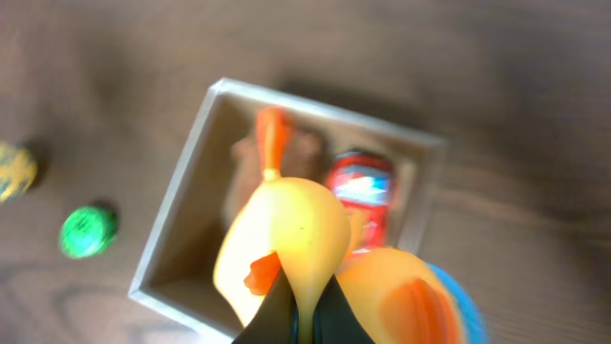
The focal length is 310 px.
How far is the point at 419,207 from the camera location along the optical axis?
0.310 m

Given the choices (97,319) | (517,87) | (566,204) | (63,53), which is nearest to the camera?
(566,204)

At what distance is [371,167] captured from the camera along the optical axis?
26.1cm

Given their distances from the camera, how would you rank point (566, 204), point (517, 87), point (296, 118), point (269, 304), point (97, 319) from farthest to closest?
1. point (97, 319)
2. point (517, 87)
3. point (566, 204)
4. point (296, 118)
5. point (269, 304)

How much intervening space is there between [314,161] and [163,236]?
0.504ft

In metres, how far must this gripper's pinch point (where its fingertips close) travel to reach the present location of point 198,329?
0.185

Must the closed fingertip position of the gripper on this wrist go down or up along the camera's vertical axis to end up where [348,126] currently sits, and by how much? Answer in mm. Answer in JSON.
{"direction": "up", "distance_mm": 69}

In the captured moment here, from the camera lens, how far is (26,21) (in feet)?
1.457

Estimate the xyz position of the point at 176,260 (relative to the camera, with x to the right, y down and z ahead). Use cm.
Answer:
(-11.6, 8.2, 28.3)

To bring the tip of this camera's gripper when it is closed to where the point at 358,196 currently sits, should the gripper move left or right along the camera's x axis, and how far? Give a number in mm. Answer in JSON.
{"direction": "right", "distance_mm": 45}

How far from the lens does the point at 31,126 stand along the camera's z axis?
0.410m

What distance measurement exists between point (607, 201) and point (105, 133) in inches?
21.44

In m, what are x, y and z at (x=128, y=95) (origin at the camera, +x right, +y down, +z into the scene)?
(-0.222, -0.096, 0.392)

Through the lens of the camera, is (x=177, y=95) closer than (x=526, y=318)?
No

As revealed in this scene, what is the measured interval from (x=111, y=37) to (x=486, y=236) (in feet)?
1.674

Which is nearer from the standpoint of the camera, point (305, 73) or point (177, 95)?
point (305, 73)

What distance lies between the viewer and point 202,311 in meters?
0.255

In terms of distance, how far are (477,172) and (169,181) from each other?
1.098ft

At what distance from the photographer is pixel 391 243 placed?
29.8 cm

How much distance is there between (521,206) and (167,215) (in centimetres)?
32.0

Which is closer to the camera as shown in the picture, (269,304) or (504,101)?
(269,304)

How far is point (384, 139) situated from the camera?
0.808 ft

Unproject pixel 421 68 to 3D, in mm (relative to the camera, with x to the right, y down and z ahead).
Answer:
(128, -110, 333)

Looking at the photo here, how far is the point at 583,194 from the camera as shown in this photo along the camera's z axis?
0.940 feet

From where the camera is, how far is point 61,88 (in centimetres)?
41.2

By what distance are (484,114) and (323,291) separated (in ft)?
1.035

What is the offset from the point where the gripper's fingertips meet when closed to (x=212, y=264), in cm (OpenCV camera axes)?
(-9.7, 6.6, 23.8)
